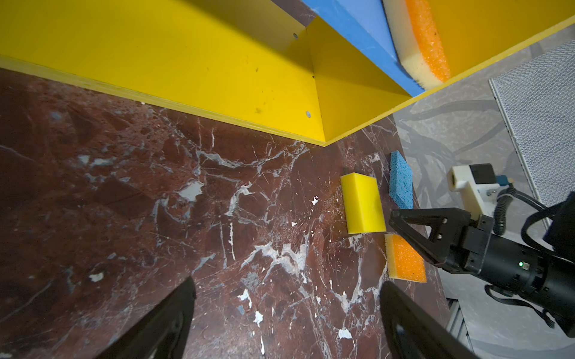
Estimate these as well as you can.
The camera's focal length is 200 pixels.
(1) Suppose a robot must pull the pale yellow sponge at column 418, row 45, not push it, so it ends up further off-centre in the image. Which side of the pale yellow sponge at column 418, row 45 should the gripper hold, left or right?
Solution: Right.
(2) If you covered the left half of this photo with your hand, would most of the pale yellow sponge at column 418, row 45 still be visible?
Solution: Yes.
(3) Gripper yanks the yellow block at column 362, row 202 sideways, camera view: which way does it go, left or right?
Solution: Left.
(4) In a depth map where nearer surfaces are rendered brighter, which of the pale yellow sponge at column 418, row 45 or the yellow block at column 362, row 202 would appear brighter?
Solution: The pale yellow sponge.
